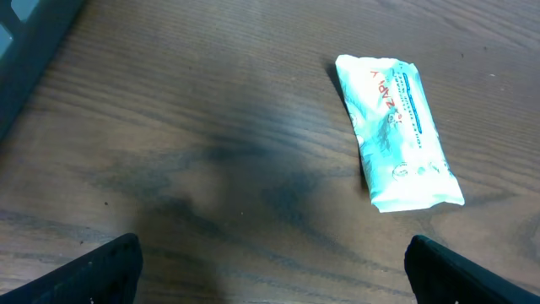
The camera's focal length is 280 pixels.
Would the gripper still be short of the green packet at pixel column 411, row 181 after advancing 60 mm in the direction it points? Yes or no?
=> yes
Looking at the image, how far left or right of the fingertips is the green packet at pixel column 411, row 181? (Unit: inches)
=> 3.7 in to the right
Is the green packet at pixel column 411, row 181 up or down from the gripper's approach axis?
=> down
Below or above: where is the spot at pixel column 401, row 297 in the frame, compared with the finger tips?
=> below
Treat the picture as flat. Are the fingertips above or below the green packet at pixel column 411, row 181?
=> below
